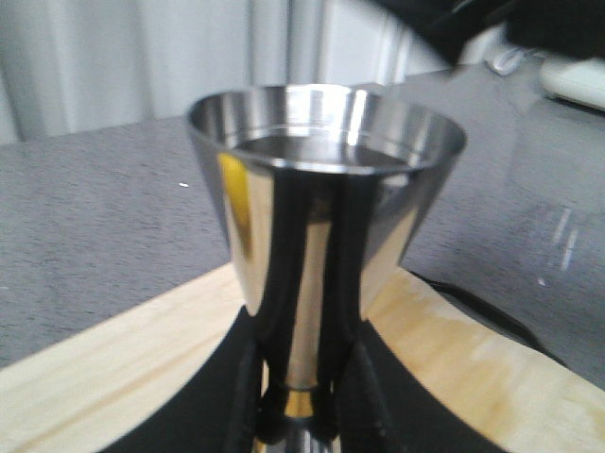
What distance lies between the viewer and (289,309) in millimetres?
80

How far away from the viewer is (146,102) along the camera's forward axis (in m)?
0.582

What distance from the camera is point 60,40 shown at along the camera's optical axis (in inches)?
18.55

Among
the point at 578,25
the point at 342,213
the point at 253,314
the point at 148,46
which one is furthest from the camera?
the point at 148,46

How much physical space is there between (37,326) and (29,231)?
10.7 cm

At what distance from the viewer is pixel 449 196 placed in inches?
18.85

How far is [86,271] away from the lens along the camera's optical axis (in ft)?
1.084

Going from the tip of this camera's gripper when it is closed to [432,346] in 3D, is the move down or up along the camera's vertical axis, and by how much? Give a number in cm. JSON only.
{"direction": "down", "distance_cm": 4.9}

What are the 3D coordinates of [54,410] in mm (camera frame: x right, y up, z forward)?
(-116, -95, 220)

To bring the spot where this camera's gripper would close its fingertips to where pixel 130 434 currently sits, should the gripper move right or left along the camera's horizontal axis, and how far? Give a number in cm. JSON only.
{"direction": "left", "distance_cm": 2.3}

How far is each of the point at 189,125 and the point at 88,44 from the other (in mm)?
490

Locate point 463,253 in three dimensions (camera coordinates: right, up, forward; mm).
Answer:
(136, -39, 395)

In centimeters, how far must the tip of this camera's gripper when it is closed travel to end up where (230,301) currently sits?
18.2

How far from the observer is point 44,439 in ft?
0.680

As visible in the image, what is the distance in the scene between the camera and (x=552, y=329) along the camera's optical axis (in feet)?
1.068

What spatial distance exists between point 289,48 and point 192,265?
0.443 meters

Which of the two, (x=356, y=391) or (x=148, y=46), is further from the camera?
(x=148, y=46)

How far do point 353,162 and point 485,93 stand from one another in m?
0.802

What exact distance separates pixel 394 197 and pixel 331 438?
0.056 m

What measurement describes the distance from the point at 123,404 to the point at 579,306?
0.318 meters

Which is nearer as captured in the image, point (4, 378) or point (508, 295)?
point (4, 378)

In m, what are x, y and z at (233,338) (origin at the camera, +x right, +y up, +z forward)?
(-0.014, -0.026, 0.093)

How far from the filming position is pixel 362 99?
3.90 inches

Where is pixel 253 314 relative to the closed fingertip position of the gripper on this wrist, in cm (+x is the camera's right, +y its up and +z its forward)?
(-0.9, 1.2, -2.7)

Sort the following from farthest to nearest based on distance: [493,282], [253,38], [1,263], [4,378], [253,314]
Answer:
1. [253,38]
2. [493,282]
3. [1,263]
4. [4,378]
5. [253,314]

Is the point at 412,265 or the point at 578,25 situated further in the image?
the point at 412,265

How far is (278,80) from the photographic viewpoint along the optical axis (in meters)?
0.684
